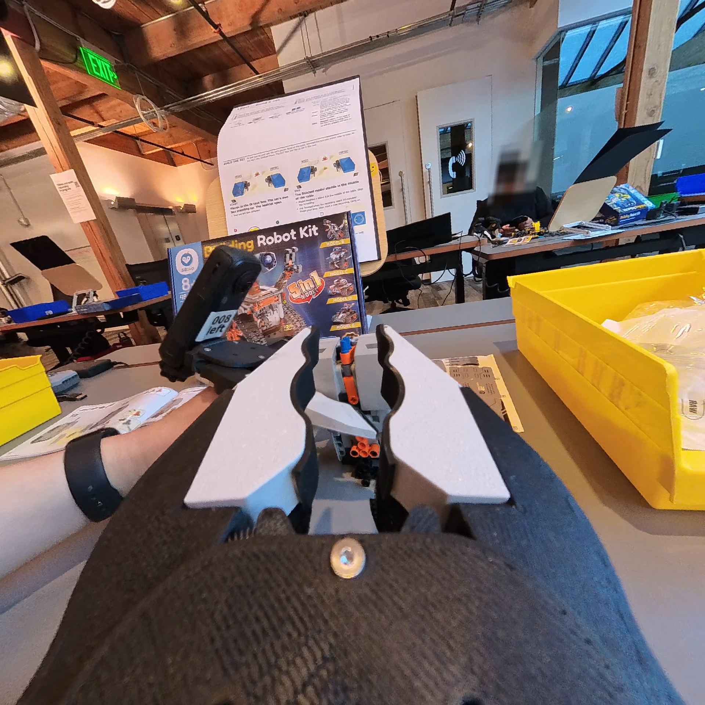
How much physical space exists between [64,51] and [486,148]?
15.105ft

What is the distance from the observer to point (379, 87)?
376.0cm

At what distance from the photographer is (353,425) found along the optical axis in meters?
0.197

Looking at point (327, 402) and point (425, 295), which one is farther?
point (425, 295)

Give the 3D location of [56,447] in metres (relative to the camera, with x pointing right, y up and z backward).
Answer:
(-0.390, -0.125, -0.390)

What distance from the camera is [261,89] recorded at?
4481 millimetres

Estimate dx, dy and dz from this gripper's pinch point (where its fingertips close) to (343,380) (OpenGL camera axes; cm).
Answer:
(-0.5, -3.3, -6.3)

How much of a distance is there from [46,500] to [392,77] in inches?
198.12

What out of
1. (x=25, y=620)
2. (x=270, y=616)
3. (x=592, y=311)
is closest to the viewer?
(x=270, y=616)

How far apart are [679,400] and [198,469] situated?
29.3 cm

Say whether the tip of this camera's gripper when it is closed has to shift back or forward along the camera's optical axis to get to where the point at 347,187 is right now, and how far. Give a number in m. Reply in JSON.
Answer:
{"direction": "forward", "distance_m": 0.378}

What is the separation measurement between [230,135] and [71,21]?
443.7cm

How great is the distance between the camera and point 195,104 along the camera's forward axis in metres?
3.906

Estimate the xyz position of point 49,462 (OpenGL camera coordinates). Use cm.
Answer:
(-21.8, -7.9, -21.3)

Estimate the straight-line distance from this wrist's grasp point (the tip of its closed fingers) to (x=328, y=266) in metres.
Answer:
0.334

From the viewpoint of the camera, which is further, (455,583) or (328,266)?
(328,266)

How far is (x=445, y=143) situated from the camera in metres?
3.874

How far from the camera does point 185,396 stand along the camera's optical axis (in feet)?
1.479

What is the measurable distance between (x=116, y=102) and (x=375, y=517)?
6392 mm

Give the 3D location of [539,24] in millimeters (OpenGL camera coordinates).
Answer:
(2038, 3581, -3228)

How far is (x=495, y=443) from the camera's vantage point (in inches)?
2.96

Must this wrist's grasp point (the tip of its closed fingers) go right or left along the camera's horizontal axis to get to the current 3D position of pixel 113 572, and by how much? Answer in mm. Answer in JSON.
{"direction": "left", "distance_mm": 40}

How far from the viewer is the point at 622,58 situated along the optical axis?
10.309 feet

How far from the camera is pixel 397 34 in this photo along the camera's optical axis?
331.2 centimetres

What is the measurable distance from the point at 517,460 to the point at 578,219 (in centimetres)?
209.2

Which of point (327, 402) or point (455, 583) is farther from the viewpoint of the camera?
point (327, 402)

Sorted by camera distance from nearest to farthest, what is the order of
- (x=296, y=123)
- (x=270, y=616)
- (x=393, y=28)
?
(x=270, y=616) < (x=296, y=123) < (x=393, y=28)
